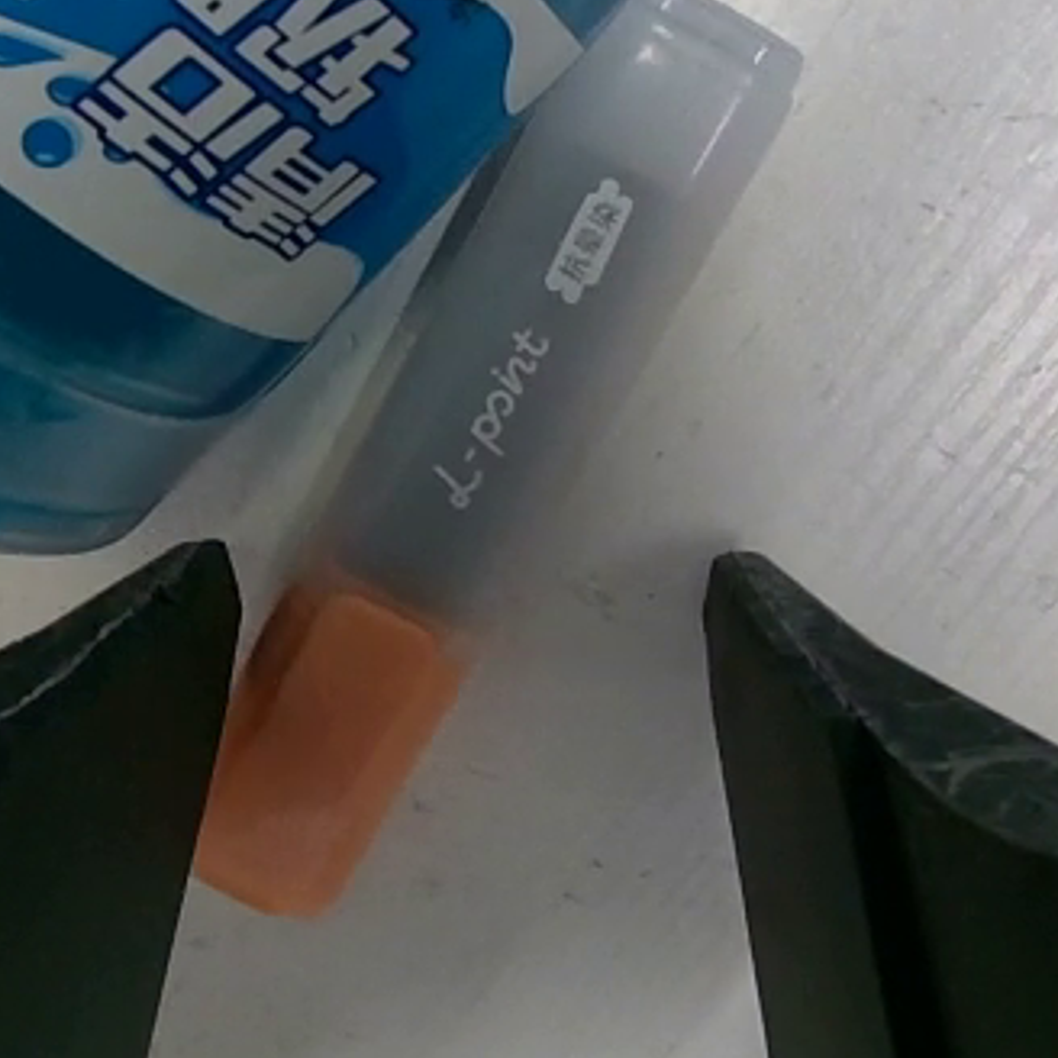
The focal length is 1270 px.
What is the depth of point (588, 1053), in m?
0.17
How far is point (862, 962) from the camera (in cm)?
7.8
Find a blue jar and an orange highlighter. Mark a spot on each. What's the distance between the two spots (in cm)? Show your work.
Blue jar: pixel (72, 8), depth ≈ 8.3 cm
Orange highlighter: pixel (640, 153), depth ≈ 13.9 cm
Difference in the image plane ≈ 4.3 cm
Depth difference = 13.9 - 8.3 = 5.6 cm
Total distance = sqrt(difference in the image plane^2 + depth difference^2) = sqrt(4.3^2 + 5.6^2) = 7.1 cm
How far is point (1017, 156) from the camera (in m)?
0.14
